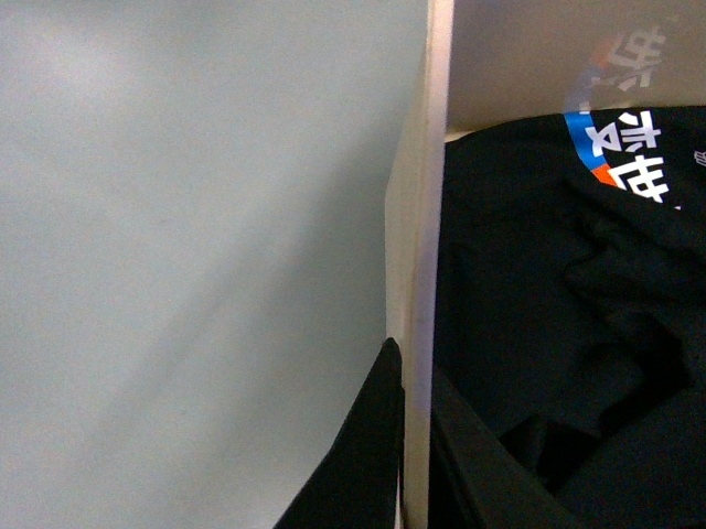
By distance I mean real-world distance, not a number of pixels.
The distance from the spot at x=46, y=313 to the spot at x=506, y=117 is thirty-four centimetres.
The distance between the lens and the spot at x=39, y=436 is thirty centimetres.
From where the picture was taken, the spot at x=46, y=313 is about thirty-two centimetres away.
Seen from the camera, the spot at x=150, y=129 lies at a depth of thirty-five centimetres.
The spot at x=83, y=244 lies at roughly thirty-three centimetres from the camera.
